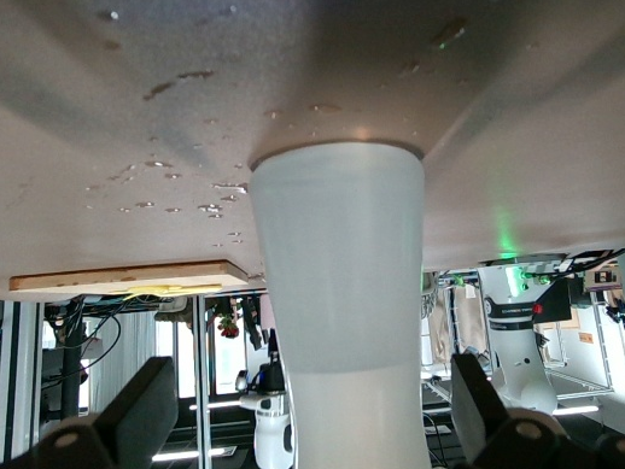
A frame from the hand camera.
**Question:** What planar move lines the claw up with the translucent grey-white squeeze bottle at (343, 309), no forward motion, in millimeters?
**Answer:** 10 mm to the right, 21 mm up

